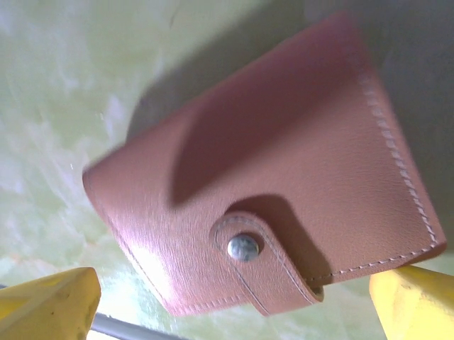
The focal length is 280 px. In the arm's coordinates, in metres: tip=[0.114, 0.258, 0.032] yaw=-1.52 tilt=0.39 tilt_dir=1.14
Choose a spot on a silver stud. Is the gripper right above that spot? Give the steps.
Silver stud: at (242, 247)
Going straight down, the gripper lands at: (234, 278)
Error right in the image: about 0.004 m
Error up in the image: about 0.015 m
Image right, in the arm's axes = (cos(yaw), sin(yaw)) = (cos(-1.52), sin(-1.52)) = (0.051, -0.999)
Image up, in the arm's axes = (-sin(yaw), cos(yaw)) = (0.999, 0.051)
Move = error right * image right + error up * image up = 0.004 * (0.051, -0.999) + 0.015 * (0.999, 0.051) = (0.015, -0.003) m
Goal = tip + move = (0.114, 0.258) + (0.015, -0.003) = (0.129, 0.255) m
Distance to move = sqrt(0.015^2 + (-0.003)^2) = 0.015 m
Lined up (within 0.02 m)? 0.015 < 0.02, so yes
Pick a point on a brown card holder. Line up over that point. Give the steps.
Brown card holder: at (284, 171)
Going straight down, the gripper lands at: (234, 278)
Error right in the image: about 0.016 m
Error up in the image: about 0.038 m
Image right, in the arm's axes = (cos(yaw), sin(yaw)) = (cos(-1.52), sin(-1.52)) = (0.051, -0.999)
Image up, in the arm's axes = (-sin(yaw), cos(yaw)) = (0.999, 0.051)
Move = error right * image right + error up * image up = 0.016 * (0.051, -0.999) + 0.038 * (0.999, 0.051) = (0.039, -0.014) m
Goal = tip + move = (0.114, 0.258) + (0.039, -0.014) = (0.153, 0.244) m
Distance to move = sqrt(0.039^2 + (-0.014)^2) = 0.041 m
Lined up before the move (within 0.02 m)? 0.041 >= 0.02, so no
